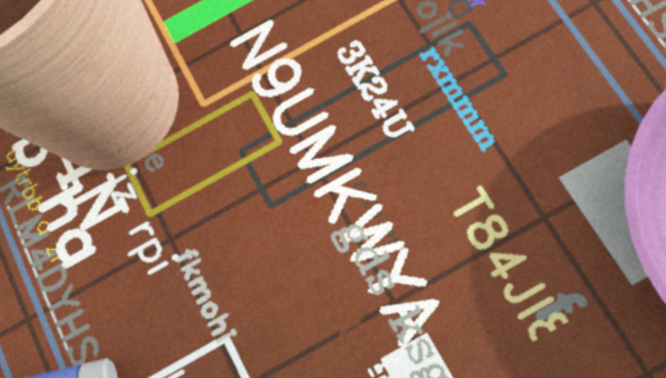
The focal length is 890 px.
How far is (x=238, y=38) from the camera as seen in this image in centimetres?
31.8

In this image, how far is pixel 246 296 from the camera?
29.2 cm

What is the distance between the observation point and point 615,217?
28.6cm

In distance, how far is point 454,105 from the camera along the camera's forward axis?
0.302 m

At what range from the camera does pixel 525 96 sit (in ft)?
0.983

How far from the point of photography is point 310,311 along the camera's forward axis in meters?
0.289

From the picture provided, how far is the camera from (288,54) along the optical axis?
314mm
